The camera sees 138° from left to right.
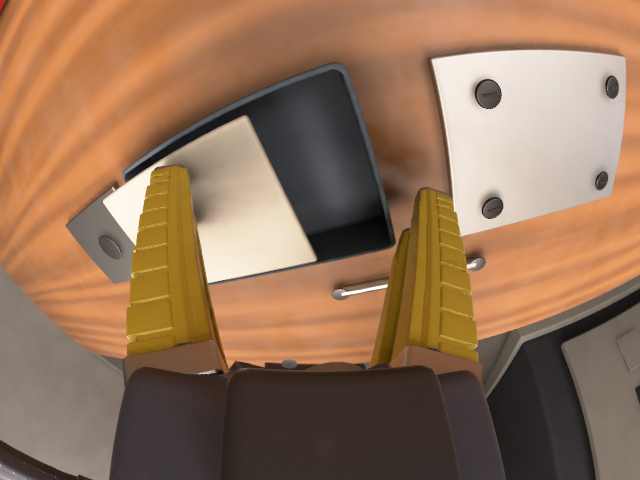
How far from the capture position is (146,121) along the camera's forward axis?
0.14 m

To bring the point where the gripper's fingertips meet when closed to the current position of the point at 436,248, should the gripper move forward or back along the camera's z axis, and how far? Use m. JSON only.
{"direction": "back", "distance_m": 0.048}

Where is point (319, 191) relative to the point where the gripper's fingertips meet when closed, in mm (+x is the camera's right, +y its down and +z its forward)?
(9, -12, 28)

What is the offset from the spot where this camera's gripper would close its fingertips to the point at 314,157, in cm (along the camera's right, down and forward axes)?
(0.6, -3.1, 1.2)

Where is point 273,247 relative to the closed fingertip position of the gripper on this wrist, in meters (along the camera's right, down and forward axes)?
(-0.018, 0.024, 0.012)

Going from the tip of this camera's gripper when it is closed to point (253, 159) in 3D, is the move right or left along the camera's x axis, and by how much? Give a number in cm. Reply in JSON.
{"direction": "left", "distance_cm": 2.3}

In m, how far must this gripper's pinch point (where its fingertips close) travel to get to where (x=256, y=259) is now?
0.05

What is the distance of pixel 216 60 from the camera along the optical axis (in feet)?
0.40

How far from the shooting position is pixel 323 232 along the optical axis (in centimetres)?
19.2

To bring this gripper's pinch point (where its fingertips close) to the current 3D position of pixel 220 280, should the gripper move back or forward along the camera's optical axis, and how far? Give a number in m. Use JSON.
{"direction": "forward", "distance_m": 0.038}

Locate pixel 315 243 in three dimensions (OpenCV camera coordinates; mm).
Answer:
(-3, 2, 186)

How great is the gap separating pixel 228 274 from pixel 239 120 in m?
0.11

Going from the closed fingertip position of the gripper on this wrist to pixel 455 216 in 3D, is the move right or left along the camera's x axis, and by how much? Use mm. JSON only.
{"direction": "right", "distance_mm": 76}

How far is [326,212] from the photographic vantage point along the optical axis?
0.18 meters

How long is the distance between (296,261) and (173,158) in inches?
3.73

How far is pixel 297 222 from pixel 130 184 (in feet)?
0.36

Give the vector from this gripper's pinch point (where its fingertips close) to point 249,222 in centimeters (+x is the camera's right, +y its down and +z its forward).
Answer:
(-3.0, 1.0, 0.1)

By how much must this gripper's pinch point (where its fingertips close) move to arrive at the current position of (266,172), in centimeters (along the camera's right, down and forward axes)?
(-1.7, -1.4, -1.9)

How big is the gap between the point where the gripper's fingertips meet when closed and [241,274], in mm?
69

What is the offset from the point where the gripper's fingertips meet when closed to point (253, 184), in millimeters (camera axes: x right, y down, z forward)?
(-24, -9, -15)
